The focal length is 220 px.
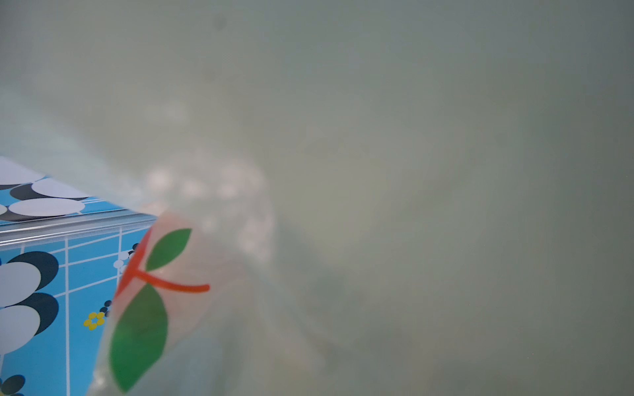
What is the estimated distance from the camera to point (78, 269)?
0.491 meters

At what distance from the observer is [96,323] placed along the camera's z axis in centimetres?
48.0

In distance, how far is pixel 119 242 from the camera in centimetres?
53.8

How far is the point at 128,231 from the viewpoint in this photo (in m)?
0.551

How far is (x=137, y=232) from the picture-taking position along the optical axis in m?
0.561

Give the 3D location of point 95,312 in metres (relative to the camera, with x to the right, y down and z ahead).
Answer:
(-0.524, 0.245, 0.484)

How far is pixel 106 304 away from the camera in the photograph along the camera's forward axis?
1.629 ft

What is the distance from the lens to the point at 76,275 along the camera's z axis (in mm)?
487

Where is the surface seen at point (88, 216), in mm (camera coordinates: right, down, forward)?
(-560, 52, 503)

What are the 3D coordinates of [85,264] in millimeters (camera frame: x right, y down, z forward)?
(-562, 151, 498)

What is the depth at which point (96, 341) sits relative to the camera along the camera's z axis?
472mm

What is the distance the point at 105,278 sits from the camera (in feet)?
1.665

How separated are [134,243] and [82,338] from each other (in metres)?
0.190
